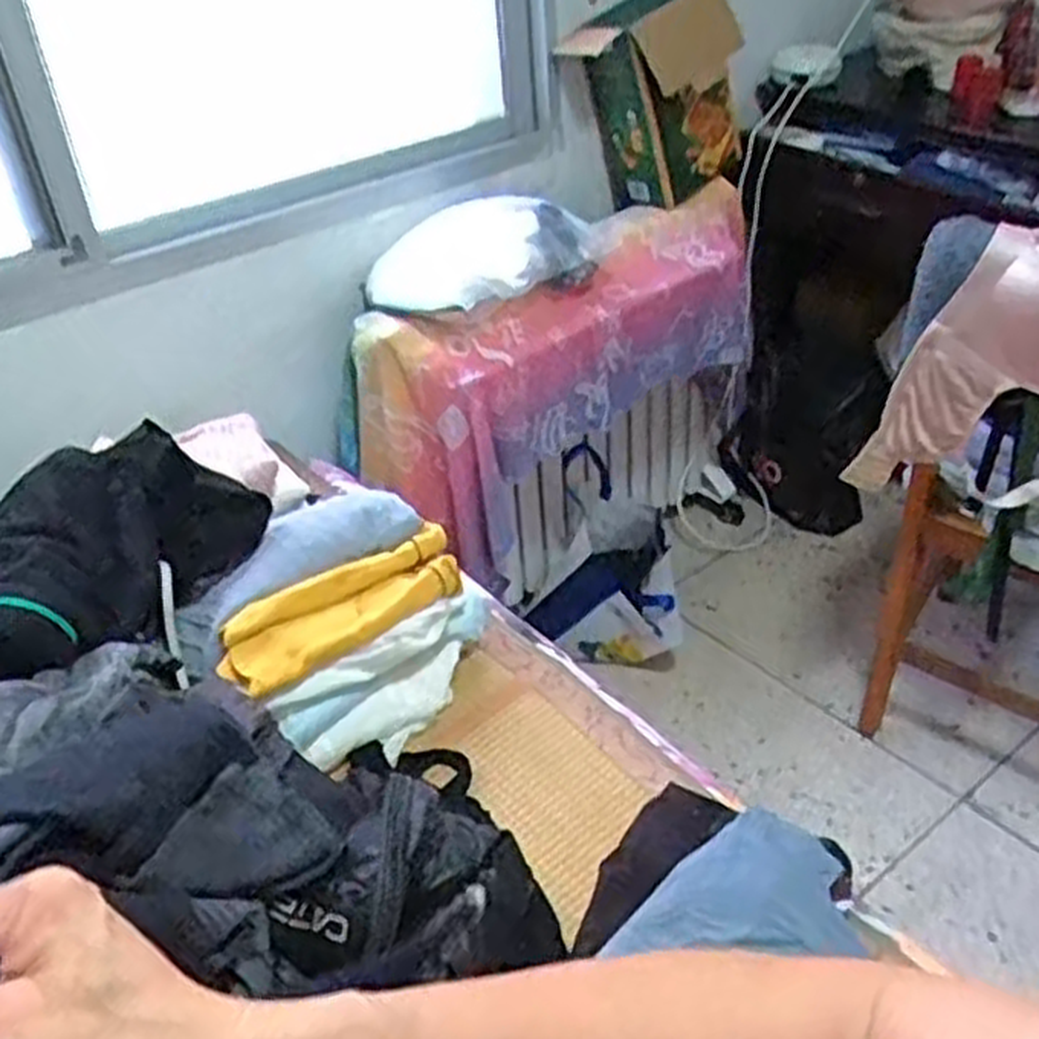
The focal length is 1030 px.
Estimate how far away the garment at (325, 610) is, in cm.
114.4
